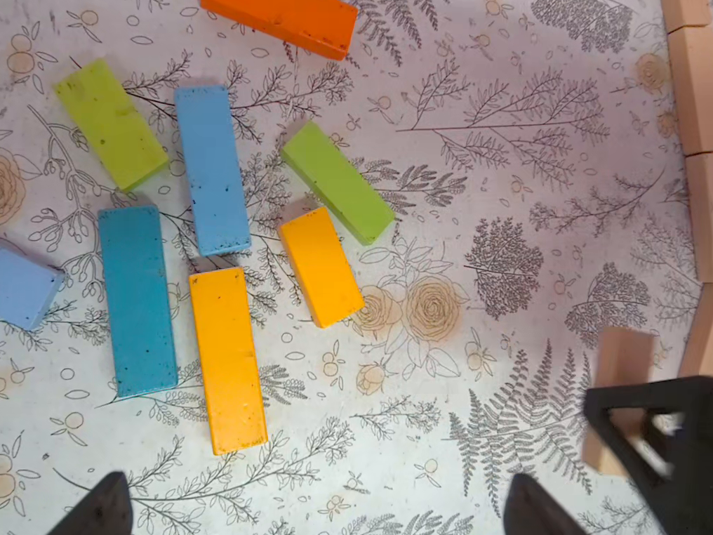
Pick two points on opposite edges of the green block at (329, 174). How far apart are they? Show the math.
Actual size: about 7.3 cm
Edges: (295, 135), (381, 232)
Size in the image = sqrt((381 - 295)^2 + (232 - 135)^2) = 130 px
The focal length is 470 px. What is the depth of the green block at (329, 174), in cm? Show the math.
Depth = focal length * actual size / size in the image = 470 * 7.3 / 130 = 26.4 cm
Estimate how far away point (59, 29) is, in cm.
25.4
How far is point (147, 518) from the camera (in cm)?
24.7
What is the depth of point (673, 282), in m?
0.35
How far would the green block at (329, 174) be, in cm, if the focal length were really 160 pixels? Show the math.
Depth = focal length * actual size / size in the image = 160 * 7.3 / 130 = 9.0 cm
